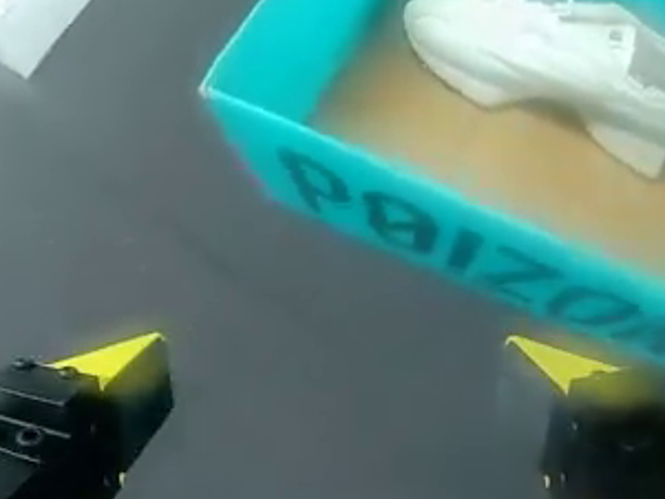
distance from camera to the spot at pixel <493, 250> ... 9.9 inches
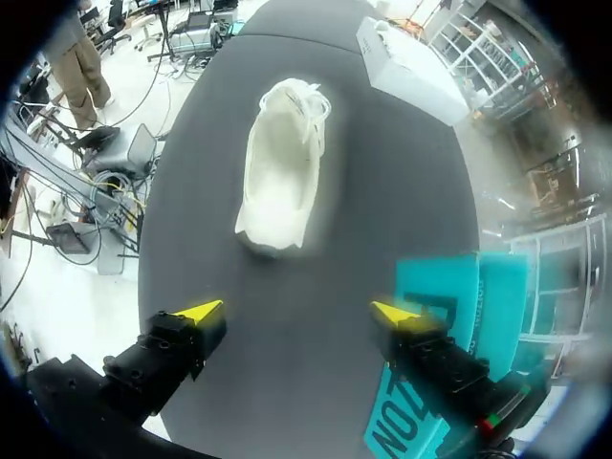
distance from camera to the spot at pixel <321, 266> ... 11.0 inches
